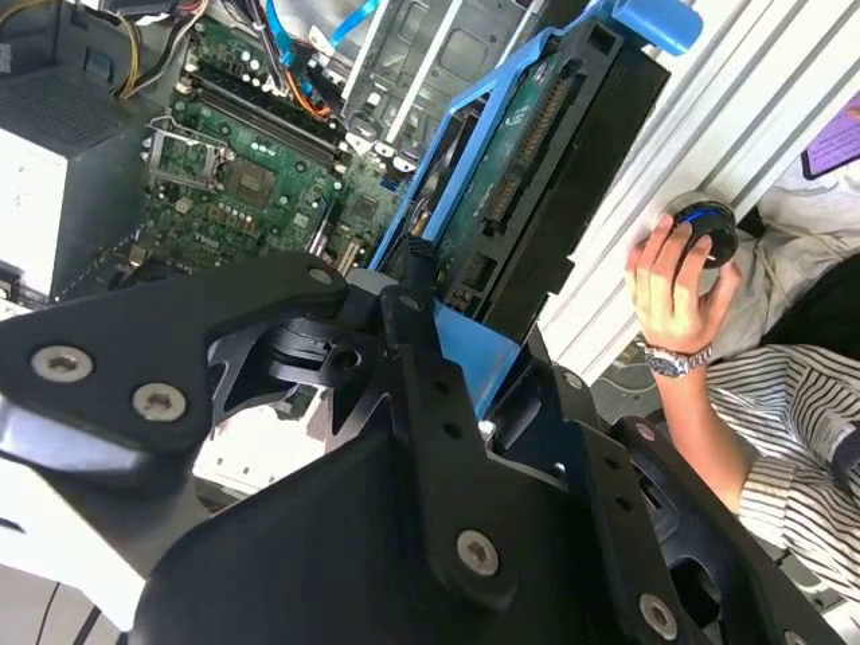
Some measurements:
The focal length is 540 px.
Prompt: If you cropped inward from the left edge of this photo, which would be cut off first, the square chip at (251,182) or the bright blue bracket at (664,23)?
Response: the square chip

Prompt: If the wrist camera were rolled a full turn about its viewing axis before the shot, which side of the square chip at (251,182) would the bright blue bracket appear on, left or right?
Response: right

Prompt: In a re-render with exponential distance fog, which would show weaker contrast, the bright blue bracket or the square chip at (251,182)?
Response: the square chip

Prompt: Would the square chip at (251,182) need a longer hook than the bright blue bracket to pull it in to the camera?
Response: yes

